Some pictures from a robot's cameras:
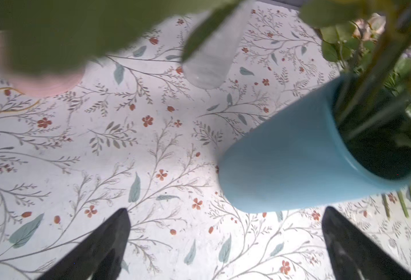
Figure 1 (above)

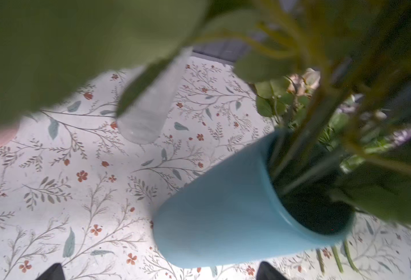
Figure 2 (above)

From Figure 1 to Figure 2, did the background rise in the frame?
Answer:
no
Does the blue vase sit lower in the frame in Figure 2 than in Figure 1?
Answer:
yes
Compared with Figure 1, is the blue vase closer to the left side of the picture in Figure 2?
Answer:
yes
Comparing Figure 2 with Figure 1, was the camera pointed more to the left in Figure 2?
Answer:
no
